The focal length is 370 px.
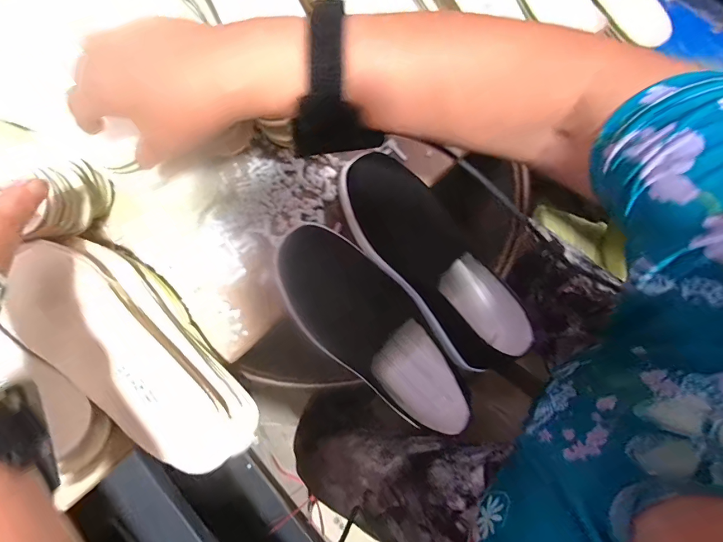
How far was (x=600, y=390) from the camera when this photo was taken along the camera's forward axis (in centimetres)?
27.0

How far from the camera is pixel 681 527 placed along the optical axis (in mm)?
198

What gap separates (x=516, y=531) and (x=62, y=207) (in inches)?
17.78

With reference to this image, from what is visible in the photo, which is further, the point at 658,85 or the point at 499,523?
the point at 499,523

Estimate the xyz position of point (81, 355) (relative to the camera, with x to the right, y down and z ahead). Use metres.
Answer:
(-0.233, 0.070, 0.305)

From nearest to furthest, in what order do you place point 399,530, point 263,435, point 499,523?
point 499,523
point 399,530
point 263,435

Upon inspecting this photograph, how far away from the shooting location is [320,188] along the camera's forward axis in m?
0.417

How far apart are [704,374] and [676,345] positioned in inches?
0.90

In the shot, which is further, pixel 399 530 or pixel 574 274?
pixel 574 274

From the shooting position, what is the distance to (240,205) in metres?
0.407

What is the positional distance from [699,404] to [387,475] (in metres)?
0.359

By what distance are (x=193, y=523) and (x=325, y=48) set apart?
65.8 cm

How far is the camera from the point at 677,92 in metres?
0.169

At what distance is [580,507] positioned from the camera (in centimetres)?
24.1

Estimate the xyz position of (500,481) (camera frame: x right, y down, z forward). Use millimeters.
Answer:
(119, 179, 312)

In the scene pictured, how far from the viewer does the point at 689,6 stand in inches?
21.36

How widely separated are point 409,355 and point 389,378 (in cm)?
3.2

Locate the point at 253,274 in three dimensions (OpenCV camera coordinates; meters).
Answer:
(-0.118, 0.003, 0.401)

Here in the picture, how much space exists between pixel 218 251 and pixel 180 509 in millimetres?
425

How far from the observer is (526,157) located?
23.7 centimetres

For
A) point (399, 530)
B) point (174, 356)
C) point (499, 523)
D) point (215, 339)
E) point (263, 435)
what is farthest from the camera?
point (263, 435)

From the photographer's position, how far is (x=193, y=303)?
395 millimetres

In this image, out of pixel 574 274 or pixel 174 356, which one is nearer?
pixel 174 356
